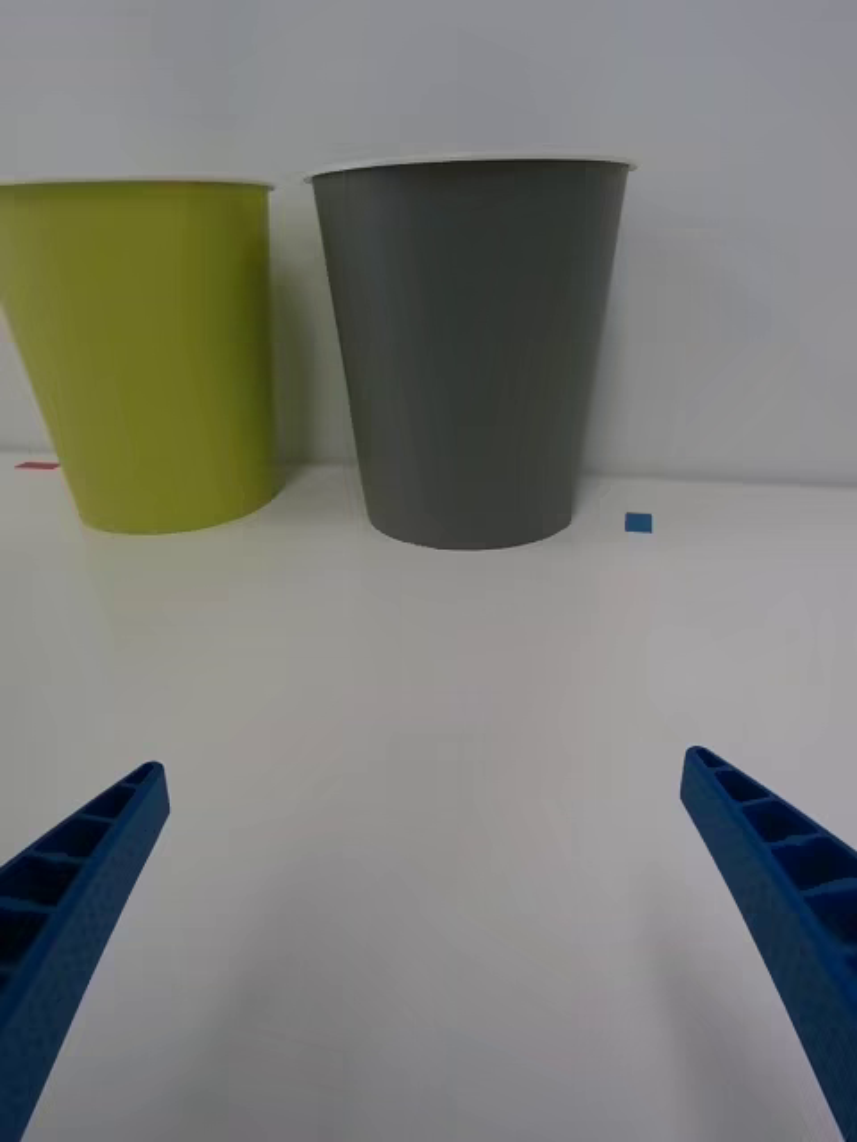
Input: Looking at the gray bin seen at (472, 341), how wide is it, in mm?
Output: Around 163 mm
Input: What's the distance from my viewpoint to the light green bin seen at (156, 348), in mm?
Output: Around 451 mm
